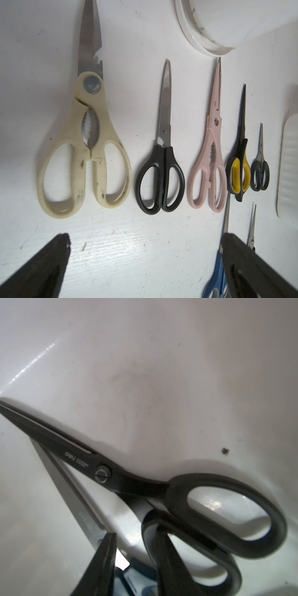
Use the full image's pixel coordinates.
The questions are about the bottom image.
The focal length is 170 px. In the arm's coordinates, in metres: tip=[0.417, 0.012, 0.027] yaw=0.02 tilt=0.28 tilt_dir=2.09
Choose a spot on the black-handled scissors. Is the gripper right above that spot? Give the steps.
Black-handled scissors: at (101, 476)
Where the gripper would land: (136, 523)
Gap right in the image ≈ -0.019 m
Gap up in the image ≈ 0.032 m
Image right, in the arm's axes = (cos(yaw), sin(yaw)) = (cos(0.02), sin(0.02)) = (1.000, 0.020)
Image up, in the arm's axes = (-sin(yaw), cos(yaw)) = (-0.020, 1.000)
Move = gap right * image right + gap up * image up = -0.019 * (1.000, 0.020) + 0.032 * (-0.020, 1.000) = (-0.020, 0.032) m
Target = tip + move = (0.417, 0.012) + (-0.020, 0.032) = (0.397, 0.044) m
Length of the move = sqrt((-0.020)^2 + 0.032^2) = 0.038 m
Lined up (within 0.02 m)? 0.038 >= 0.02, so no
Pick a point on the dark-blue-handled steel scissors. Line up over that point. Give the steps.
Dark-blue-handled steel scissors: at (65, 489)
Where the gripper would land: (136, 523)
Gap right in the image ≈ -0.047 m
Gap up in the image ≈ 0.020 m
Image right, in the arm's axes = (cos(yaw), sin(yaw)) = (cos(0.02), sin(0.02)) = (1.000, 0.020)
Image up, in the arm's axes = (-sin(yaw), cos(yaw)) = (-0.020, 1.000)
Move = gap right * image right + gap up * image up = -0.047 * (1.000, 0.020) + 0.020 * (-0.020, 1.000) = (-0.047, 0.019) m
Target = tip + move = (0.417, 0.012) + (-0.047, 0.019) = (0.370, 0.031) m
Length of the move = sqrt((-0.047)^2 + 0.019^2) = 0.051 m
Already lined up (within 0.02 m)? 0.051 >= 0.02, so no
